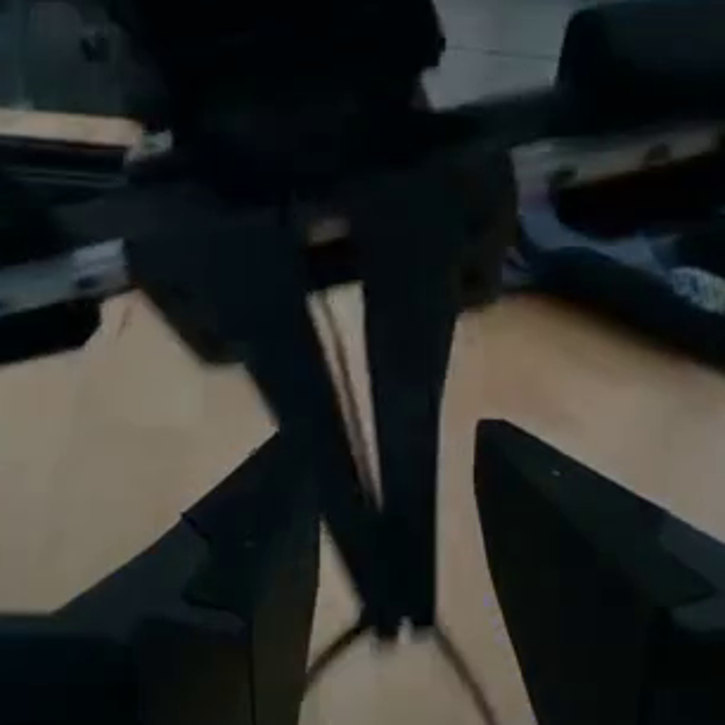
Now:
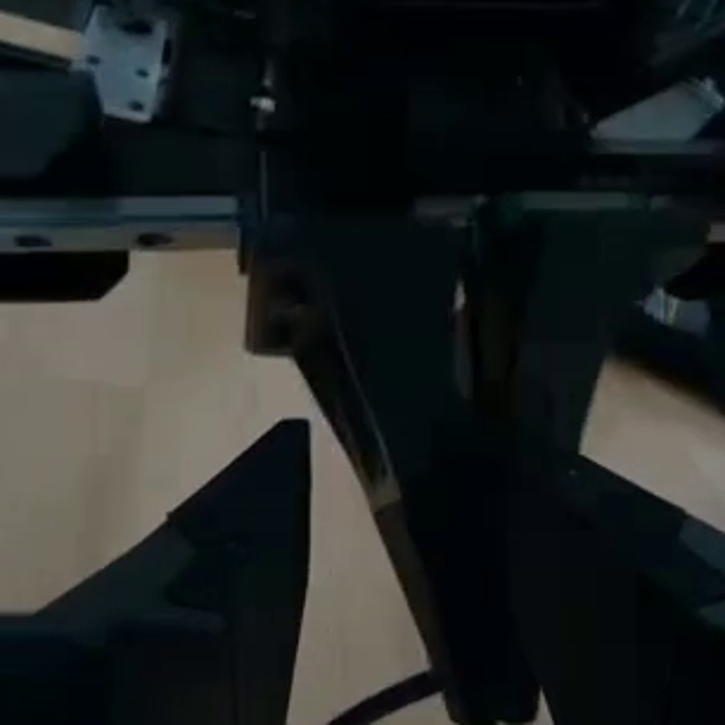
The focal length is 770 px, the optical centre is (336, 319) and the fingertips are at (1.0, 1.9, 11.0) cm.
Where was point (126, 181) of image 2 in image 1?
[65, 240]
